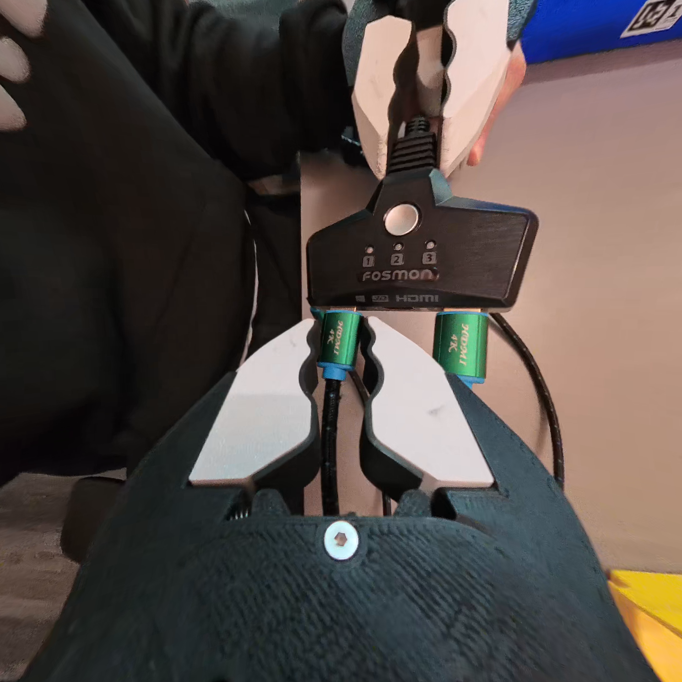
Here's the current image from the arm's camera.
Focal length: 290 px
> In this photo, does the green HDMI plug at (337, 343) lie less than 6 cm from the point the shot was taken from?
No.
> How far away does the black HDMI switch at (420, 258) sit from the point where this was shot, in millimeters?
Somewhere near 115 mm.
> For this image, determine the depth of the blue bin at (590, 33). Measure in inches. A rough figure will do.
It's about 10 in away.
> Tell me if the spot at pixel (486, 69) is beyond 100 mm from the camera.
Yes.
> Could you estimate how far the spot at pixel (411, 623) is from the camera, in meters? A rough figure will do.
About 0.04 m from the camera.
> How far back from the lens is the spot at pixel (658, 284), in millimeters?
About 252 mm.
